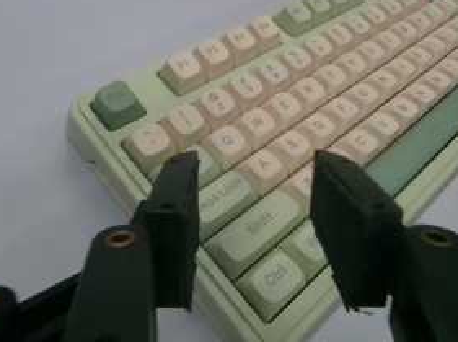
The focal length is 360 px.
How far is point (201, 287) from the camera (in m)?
0.134
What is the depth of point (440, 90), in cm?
19.7
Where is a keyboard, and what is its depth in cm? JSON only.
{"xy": [380, 74], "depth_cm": 19.8}
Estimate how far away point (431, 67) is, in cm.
21.7
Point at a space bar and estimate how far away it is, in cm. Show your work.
Pixel: (406, 155)
Endpoints: (420, 120), (444, 144)
Size in pixels = sqrt((444 - 420)^2 + (144 - 120)^2) = 34 px
Real size ≈ 1.7 cm
Distance from the camera = focal length * real size / size in pixels = 360 * 1.7 / 34 = 18.0 cm
